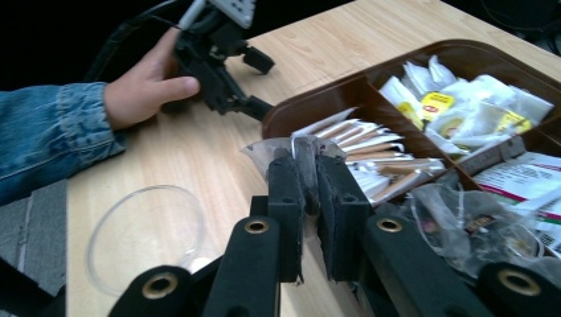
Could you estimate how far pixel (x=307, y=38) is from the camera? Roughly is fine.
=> I'd say 44 centimeters.
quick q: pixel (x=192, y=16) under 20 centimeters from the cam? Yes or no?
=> no
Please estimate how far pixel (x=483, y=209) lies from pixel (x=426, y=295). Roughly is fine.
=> 19 centimeters or so.
